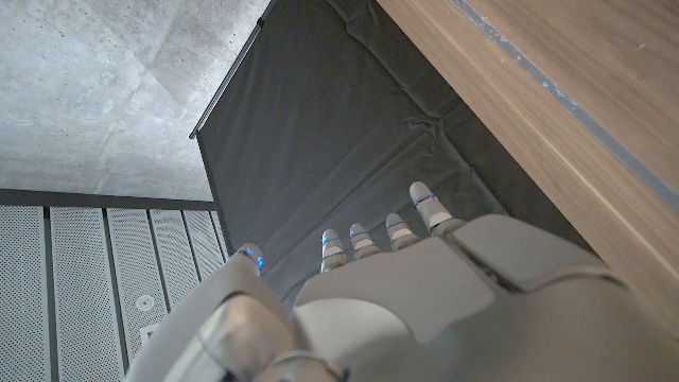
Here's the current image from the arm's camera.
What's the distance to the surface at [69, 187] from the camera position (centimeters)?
Looks like 115.7 centimeters.
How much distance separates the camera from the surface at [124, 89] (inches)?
It's roughly 36.8 inches from the lens.
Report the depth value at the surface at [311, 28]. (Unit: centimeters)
Estimated at 76.0 centimeters.
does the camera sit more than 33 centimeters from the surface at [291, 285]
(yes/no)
yes
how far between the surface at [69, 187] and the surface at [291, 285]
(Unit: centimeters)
About 130.7 centimeters.
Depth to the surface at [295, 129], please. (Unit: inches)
Somewhere near 29.1 inches.
